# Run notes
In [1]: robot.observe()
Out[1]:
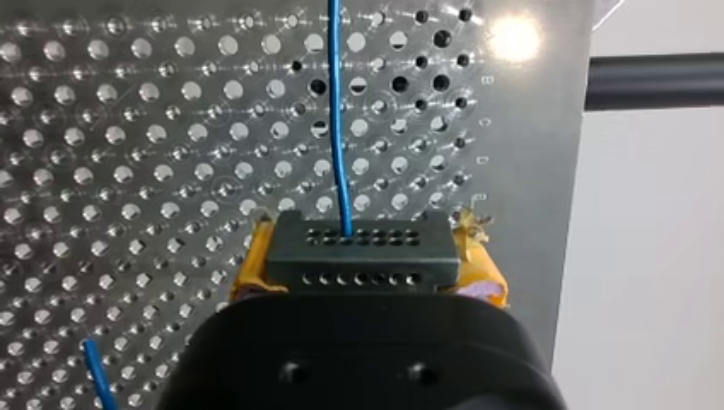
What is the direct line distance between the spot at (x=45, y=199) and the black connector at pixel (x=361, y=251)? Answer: 0.225 m
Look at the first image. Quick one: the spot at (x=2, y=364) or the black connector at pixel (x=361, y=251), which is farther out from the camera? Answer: The spot at (x=2, y=364)
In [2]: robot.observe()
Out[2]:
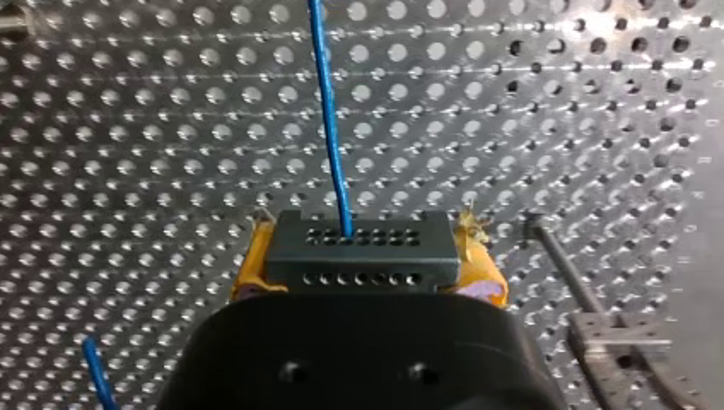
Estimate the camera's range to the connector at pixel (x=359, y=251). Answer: 0.111 m
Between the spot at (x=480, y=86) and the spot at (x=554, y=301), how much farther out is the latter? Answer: 0.067 m
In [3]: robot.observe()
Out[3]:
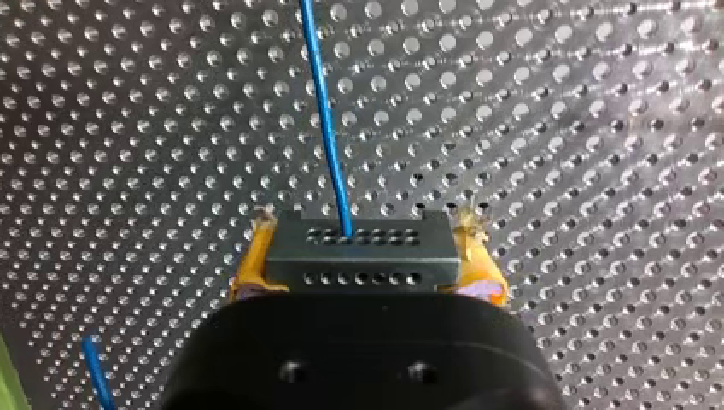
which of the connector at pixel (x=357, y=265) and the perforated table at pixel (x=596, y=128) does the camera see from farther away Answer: The perforated table
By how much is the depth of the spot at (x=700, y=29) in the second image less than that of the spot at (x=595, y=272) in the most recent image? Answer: 0.051 m
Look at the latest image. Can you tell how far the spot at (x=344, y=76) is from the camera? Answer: 0.300 m
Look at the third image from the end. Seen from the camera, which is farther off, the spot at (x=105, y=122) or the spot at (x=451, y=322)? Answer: The spot at (x=105, y=122)
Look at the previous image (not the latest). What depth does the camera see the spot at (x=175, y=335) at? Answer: 0.343 m
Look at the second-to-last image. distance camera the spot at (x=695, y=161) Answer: 0.297 m
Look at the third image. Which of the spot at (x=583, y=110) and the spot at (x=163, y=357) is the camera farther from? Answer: The spot at (x=163, y=357)
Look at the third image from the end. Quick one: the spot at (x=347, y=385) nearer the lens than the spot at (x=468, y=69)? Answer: Yes
